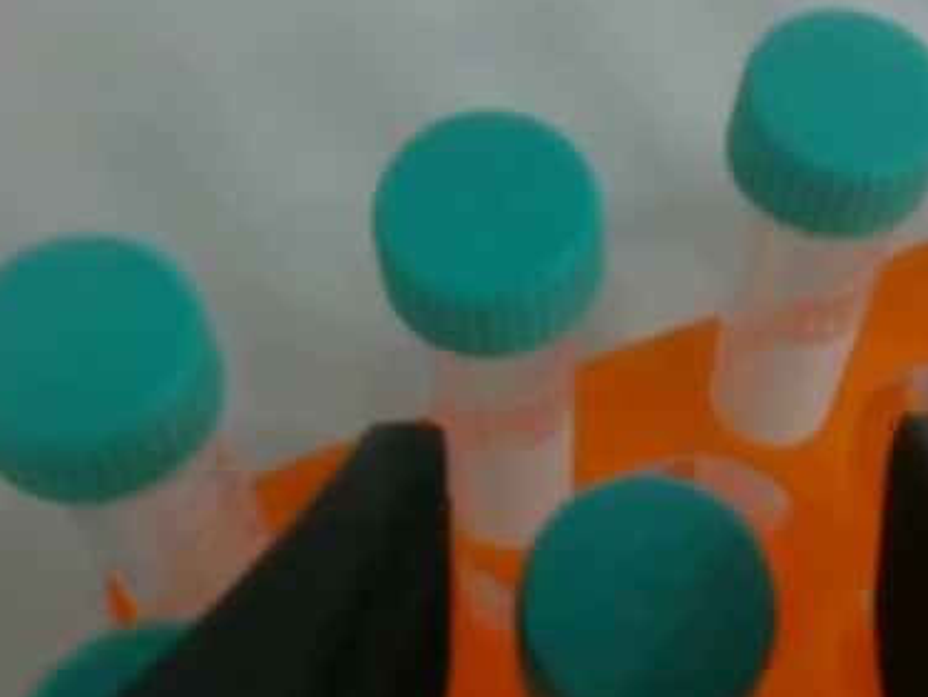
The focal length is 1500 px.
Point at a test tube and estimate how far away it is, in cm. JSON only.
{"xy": [648, 631], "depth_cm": 10.6}
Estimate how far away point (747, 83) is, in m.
0.136
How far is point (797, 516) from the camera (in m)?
0.178
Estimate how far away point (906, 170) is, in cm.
13.2
